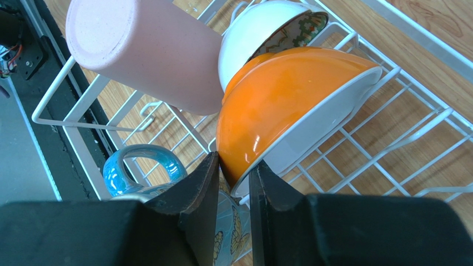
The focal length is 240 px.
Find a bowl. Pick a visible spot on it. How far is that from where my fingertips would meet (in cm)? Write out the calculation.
Where the fingertips would meet: at (232, 159), depth ≈ 14.9 cm
Bowl: at (297, 88), depth ≈ 10.8 cm
Ahead = object depth − fingertip depth = 10.8 − 14.9 = -4.1 cm
Right of the fingertips ≈ 3.0 cm
Down from the fingertips ≈ -3.7 cm
Straight-line distance = √(ahead² + right² + down²) = √((-4.1)² + 3.0² + (-3.7)²) = 6.3 cm
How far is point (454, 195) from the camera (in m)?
0.196
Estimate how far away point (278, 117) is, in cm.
10.7
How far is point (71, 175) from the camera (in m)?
0.390
